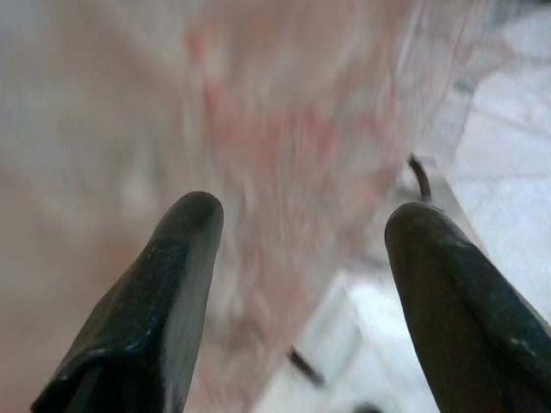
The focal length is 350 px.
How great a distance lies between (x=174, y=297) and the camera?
2.38 inches

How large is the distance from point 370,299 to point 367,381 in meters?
0.157

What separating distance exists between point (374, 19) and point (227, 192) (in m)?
0.169

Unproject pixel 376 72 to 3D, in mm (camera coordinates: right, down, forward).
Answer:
(88, -112, 295)

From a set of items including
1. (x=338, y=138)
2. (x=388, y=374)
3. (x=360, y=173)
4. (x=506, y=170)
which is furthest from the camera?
(x=506, y=170)

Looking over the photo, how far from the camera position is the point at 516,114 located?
857mm

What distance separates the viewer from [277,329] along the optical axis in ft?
1.255

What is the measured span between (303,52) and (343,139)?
0.118 metres

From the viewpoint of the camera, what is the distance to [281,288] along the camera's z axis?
0.332 m

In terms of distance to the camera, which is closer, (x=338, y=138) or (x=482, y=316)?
(x=482, y=316)

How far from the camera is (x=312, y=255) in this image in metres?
0.369

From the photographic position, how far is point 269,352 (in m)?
0.397

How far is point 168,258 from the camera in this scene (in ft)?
0.221

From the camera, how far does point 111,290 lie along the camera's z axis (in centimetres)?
6.5

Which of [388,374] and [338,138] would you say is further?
[388,374]

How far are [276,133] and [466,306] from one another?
0.160m

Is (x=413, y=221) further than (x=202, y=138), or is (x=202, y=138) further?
(x=202, y=138)

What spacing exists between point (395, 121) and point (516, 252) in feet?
1.712

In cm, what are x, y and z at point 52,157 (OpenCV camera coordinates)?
(-6.8, -1.5, 10.9)

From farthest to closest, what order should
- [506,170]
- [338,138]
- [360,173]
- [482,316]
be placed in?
[506,170]
[360,173]
[338,138]
[482,316]

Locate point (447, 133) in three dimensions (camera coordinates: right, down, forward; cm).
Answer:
(43.5, -17.7, 86.4)

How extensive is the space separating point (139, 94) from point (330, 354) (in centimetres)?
68.9

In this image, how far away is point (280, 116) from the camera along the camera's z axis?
0.202m
